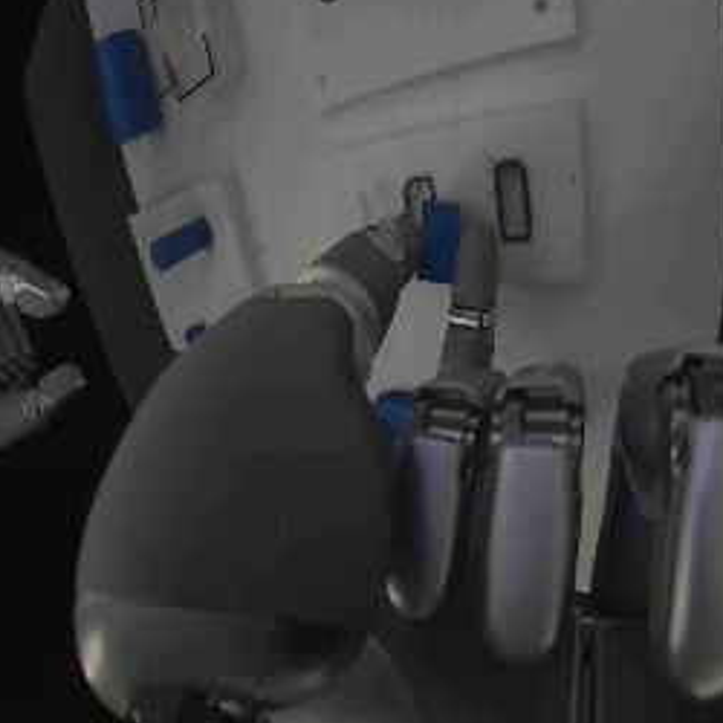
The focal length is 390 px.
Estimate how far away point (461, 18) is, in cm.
11.3
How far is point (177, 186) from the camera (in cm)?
24.9
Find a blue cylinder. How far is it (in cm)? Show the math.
Location: (122, 76)
Endpoints: (114, 32), (137, 137)
Size in the image = √((137 - 114)² + (137 - 32)²) = 107 px
Actual size ≈ 6.0 cm
Depth = focal length × actual size / size in the image = 390 × 6.0 / 107 = 21.9 cm
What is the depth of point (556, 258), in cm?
12.8
